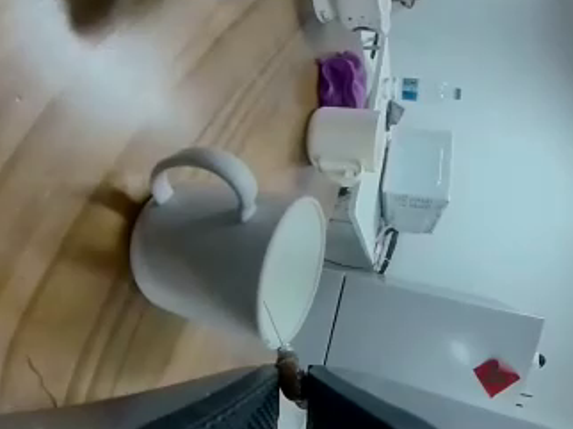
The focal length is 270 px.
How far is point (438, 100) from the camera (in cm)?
64.7
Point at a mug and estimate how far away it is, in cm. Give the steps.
Position in the image: (344, 137)
Edge pixels: (306, 145), (383, 145)
Apparent size = 383 - 306 = 77 px
True size ~ 9.5 cm
Distance = focal length * true size / apparent size = 270 * 9.5 / 77 = 33.3 cm
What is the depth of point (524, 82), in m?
1.39
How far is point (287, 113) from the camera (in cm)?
28.4
